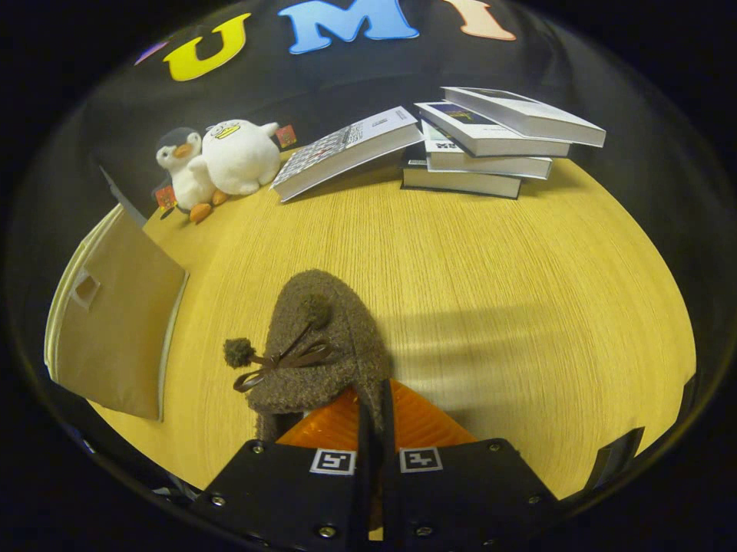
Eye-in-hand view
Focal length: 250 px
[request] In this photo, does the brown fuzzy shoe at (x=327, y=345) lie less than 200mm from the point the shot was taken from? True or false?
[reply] True
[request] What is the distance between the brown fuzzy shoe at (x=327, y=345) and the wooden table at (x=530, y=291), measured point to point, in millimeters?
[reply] Looks like 192mm.
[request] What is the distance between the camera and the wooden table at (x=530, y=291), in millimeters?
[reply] Its depth is about 204mm.
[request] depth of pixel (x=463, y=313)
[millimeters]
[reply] Maybe 210mm.
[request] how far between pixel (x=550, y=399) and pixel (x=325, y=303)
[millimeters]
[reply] Estimated: 202mm.
